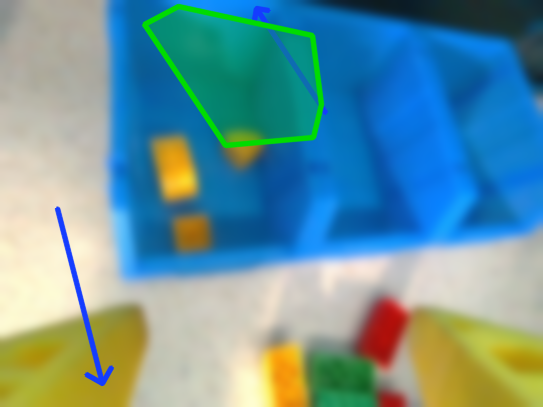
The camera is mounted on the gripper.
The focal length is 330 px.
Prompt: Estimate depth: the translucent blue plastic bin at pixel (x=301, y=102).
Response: about 279 mm

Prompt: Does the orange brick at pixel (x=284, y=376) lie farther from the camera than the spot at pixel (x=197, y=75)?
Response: no

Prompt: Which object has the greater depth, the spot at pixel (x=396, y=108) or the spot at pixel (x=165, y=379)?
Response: the spot at pixel (x=396, y=108)

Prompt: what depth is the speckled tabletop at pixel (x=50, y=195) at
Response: about 300 mm

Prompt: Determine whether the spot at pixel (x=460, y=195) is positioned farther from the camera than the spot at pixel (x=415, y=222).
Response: no

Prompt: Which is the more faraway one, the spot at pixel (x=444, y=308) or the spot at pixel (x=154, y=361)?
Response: the spot at pixel (x=444, y=308)

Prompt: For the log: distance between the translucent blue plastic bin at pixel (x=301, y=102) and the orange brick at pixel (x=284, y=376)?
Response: about 243 mm

